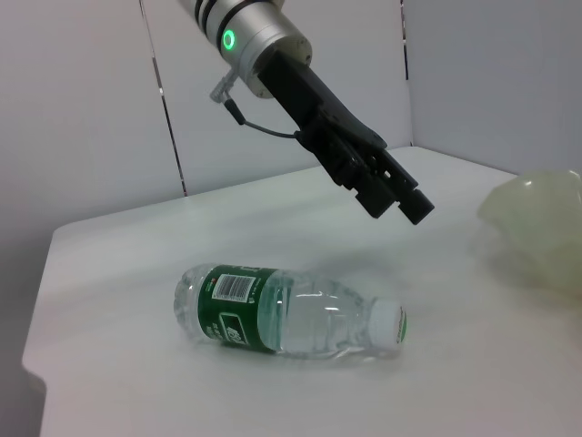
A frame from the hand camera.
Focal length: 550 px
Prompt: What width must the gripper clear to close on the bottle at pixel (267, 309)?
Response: about 61 mm

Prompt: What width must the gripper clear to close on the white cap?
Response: about 25 mm

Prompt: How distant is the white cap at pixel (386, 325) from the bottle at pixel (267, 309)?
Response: about 86 mm

